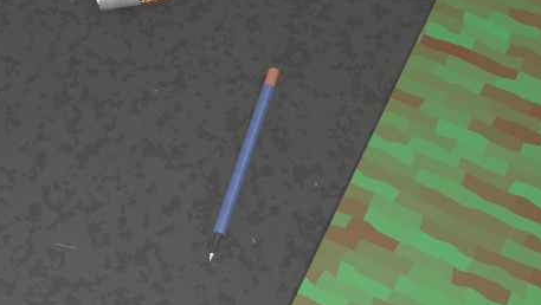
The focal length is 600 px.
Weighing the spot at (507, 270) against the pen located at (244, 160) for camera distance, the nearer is the pen located at (244, 160).
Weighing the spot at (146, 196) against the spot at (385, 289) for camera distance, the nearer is the spot at (146, 196).
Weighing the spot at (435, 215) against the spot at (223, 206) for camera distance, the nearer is the spot at (223, 206).
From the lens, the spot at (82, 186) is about 34.7 cm away.
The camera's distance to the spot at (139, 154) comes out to 36.0 cm.
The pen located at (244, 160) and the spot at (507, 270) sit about 87.5 cm from each other.
